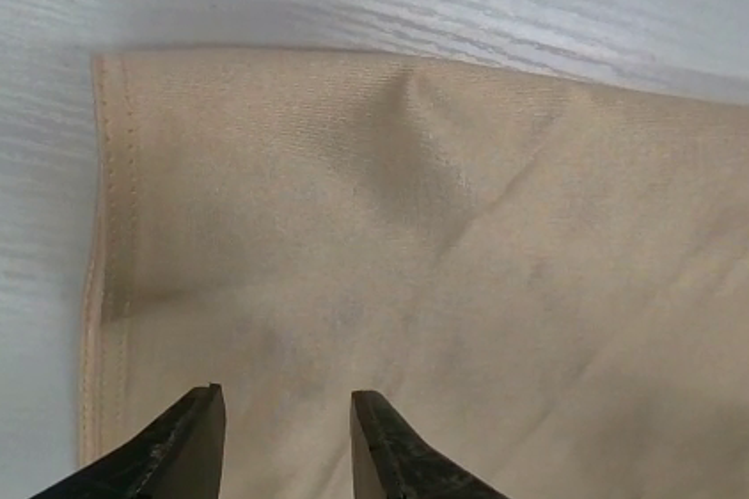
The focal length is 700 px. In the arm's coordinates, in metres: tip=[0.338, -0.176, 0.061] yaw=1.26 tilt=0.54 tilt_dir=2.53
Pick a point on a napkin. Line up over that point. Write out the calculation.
Napkin: pixel (485, 245)
Going straight down, the gripper lands at: (260, 321)
Gap right in the image ≈ 0.064 m
Gap up in the image ≈ 0.019 m
Image right, in the arm's axes = (cos(yaw), sin(yaw)) = (cos(1.26), sin(1.26)) = (0.306, 0.952)
Image up, in the arm's axes = (-sin(yaw), cos(yaw)) = (-0.952, 0.306)
Move = gap right · image right + gap up · image up = 0.064 · (0.306, 0.952) + 0.019 · (-0.952, 0.306) = (0.001, 0.067) m
Target = tip + move = (0.338, -0.176) + (0.001, 0.067) = (0.339, -0.109) m
Length of the move = √(0.001² + 0.067²) = 0.067 m
Lined up already (within 0.02 m)? 0.067 ≥ 0.02, so no
